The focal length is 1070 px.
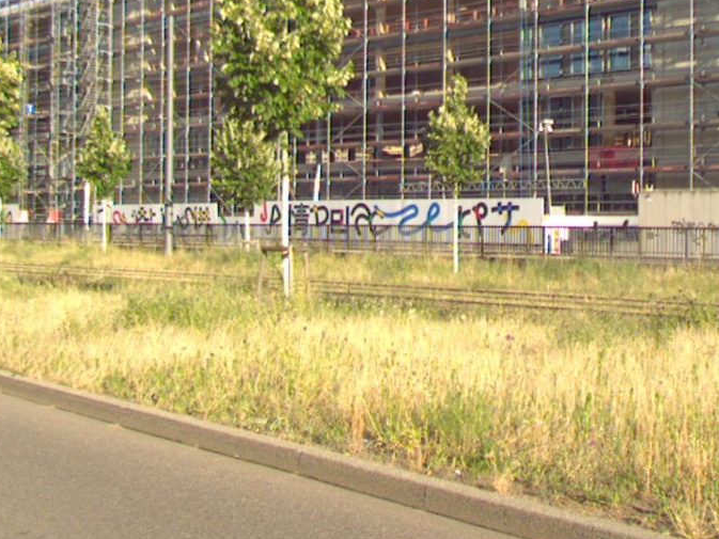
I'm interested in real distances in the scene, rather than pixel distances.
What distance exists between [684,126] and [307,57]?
3785 cm

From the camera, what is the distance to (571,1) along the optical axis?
53.8 m

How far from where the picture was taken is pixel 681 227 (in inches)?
1692

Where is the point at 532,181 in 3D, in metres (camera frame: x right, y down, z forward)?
(9.01, -4.41, 54.32)

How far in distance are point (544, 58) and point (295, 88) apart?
131ft

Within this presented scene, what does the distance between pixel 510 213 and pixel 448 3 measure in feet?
56.1

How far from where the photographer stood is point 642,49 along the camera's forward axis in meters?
49.4

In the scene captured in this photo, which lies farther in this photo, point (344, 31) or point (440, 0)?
point (440, 0)

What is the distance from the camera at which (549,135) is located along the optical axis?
4880 centimetres

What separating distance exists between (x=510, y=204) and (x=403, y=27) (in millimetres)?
18611

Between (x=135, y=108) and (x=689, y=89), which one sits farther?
(x=135, y=108)

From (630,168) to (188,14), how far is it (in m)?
36.9

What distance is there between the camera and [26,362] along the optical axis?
973 centimetres

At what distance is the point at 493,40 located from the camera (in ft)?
190

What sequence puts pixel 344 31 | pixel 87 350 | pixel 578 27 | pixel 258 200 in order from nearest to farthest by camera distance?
pixel 87 350, pixel 344 31, pixel 258 200, pixel 578 27

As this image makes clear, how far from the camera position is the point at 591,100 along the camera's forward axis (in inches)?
2097

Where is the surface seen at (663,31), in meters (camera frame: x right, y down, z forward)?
(14.72, -11.12, 49.80)

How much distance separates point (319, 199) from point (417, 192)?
7851 millimetres

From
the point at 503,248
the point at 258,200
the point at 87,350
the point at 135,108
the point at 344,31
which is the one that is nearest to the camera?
the point at 87,350

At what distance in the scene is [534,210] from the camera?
154 ft

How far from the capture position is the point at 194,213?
70846mm

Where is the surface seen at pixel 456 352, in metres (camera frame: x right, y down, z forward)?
(0.96, 0.77, 10.33)

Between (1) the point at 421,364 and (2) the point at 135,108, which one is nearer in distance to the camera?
(1) the point at 421,364
